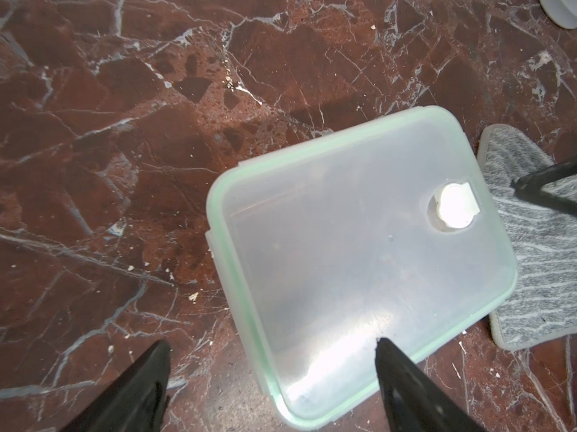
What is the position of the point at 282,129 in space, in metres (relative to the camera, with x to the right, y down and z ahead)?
(-0.006, -0.076, 0.227)

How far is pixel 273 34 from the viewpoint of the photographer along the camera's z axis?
23.9 cm

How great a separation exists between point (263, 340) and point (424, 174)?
0.473 feet

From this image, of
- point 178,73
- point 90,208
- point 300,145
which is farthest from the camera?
point 178,73

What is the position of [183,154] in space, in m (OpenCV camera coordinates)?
(-0.089, -0.048, 0.197)

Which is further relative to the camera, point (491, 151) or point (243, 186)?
point (491, 151)

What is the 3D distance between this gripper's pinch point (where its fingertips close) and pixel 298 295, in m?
0.040

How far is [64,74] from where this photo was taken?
0.180 meters

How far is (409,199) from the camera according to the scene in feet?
0.537

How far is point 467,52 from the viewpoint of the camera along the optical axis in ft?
1.036

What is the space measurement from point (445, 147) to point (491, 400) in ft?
0.785

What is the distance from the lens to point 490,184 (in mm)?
276

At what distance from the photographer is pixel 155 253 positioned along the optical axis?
0.181 meters

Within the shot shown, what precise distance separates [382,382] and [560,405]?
332 millimetres

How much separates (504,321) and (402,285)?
18.5cm

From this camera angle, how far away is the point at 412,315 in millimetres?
152

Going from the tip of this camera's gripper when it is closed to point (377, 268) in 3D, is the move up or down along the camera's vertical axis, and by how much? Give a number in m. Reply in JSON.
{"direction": "up", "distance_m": 0.020}

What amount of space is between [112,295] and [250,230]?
0.124m

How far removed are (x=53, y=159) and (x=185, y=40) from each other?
0.143m

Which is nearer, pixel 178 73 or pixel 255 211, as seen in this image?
pixel 255 211

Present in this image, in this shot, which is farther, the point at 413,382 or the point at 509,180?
the point at 509,180

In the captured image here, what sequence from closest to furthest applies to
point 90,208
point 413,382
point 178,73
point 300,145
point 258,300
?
point 413,382, point 258,300, point 300,145, point 90,208, point 178,73

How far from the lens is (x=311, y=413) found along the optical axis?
0.127 m

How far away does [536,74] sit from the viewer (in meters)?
0.348

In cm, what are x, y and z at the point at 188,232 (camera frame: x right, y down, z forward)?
(-8.1, 1.2, 19.0)

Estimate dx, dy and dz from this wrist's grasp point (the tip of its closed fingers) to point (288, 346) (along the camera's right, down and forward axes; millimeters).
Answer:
(6, 14, 32)

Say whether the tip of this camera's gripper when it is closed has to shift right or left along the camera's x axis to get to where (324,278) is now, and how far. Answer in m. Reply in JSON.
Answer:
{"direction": "right", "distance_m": 0.026}
